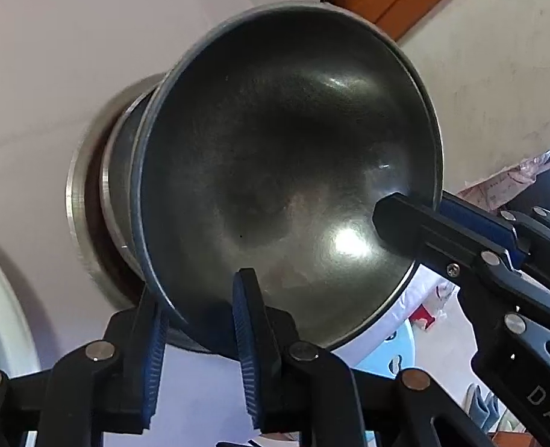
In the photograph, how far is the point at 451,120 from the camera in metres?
0.32

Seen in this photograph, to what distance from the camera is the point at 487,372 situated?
8.5 cm

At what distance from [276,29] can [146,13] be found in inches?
7.95

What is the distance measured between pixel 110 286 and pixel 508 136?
325 millimetres

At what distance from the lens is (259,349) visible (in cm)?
8.4

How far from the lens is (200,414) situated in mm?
200

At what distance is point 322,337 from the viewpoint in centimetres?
13.1

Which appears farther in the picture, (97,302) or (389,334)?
(389,334)

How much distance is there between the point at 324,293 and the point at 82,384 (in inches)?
3.77

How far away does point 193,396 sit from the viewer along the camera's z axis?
0.20m

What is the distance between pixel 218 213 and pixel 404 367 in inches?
25.59

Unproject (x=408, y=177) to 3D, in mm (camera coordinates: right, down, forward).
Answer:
(52, -16, 136)

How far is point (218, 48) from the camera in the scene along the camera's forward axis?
0.310 feet

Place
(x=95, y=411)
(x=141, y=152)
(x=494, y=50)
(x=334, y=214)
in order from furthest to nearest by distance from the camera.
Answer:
(x=494, y=50) → (x=334, y=214) → (x=141, y=152) → (x=95, y=411)

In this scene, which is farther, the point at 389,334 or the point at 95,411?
the point at 389,334

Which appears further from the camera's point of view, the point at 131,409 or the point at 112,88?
the point at 112,88

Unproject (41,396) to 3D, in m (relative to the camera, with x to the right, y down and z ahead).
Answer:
(-0.048, 0.040, 0.063)

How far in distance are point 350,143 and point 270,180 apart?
3.4cm

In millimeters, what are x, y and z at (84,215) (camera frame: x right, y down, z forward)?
(-81, -3, 144)

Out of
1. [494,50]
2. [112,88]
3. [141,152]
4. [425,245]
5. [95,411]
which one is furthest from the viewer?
[494,50]

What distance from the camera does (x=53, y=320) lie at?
0.17 m

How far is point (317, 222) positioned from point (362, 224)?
0.02m

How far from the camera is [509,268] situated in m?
0.11
